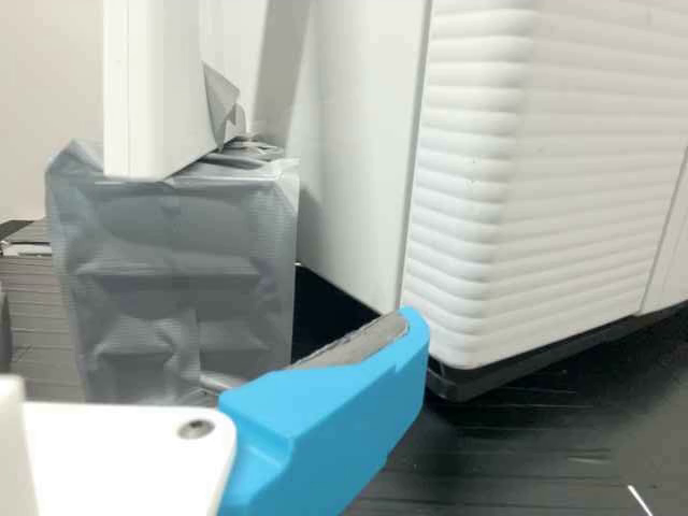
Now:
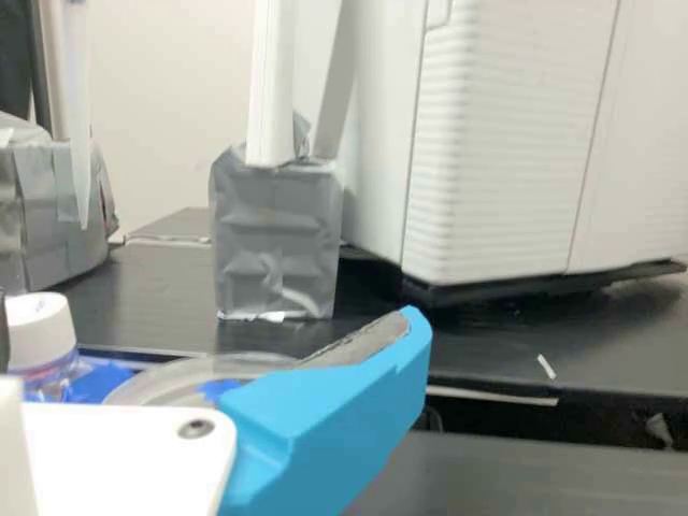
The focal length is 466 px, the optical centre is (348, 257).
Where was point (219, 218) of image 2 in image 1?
[75, 268]
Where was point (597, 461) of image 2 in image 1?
out of view
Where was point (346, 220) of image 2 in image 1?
[305, 235]
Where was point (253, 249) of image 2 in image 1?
[143, 315]
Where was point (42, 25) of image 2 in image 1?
out of view
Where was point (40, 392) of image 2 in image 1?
out of view
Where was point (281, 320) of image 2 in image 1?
hidden
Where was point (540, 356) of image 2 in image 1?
[628, 486]
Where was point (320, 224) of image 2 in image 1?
[259, 269]
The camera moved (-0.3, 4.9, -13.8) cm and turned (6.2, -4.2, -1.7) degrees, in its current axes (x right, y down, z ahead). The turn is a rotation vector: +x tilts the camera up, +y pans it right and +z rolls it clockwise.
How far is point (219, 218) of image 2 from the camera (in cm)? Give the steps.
Match in image 1: (75, 268)
Lens distortion: small
Corrected for the turn = (75, 268) rotated by (-6.2, 4.2, 1.7) degrees = (116, 310)
Shift in x = 116 − 219 = -103 px
Pixels from centre = 116 − 348 = -232 px
Depth = (focal length × move right − pixels from centre × move ahead) / shift = (466 × (-0.3) − (-232) × (-13.8)) / (-103) = (-139.8 − 3201.6) / (-103) = -3341.4 / (-103) = 32.4 cm
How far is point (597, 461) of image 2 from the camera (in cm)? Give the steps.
Match in image 1: out of view, so can't triangulate
Estimated depth ≈ 19.9 cm
